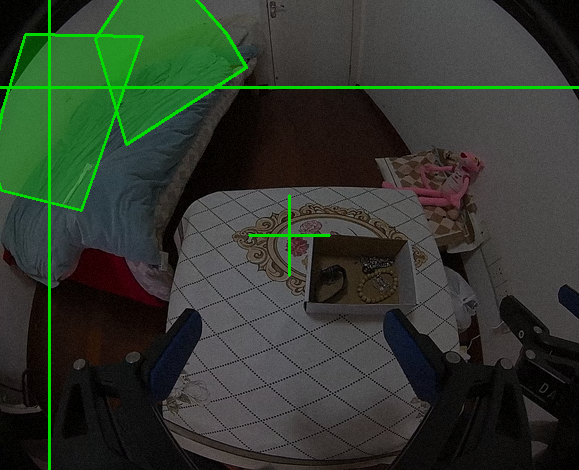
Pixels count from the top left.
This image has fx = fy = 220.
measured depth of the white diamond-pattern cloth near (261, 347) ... 35 cm
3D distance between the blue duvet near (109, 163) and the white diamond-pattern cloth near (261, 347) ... 56 cm
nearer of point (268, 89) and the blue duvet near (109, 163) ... the blue duvet near (109, 163)
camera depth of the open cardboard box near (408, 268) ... 34 cm
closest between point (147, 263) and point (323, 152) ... point (147, 263)
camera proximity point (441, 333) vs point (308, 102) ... point (441, 333)
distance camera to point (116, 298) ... 84 cm
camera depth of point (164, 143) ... 52 cm
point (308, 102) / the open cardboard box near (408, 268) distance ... 192 cm
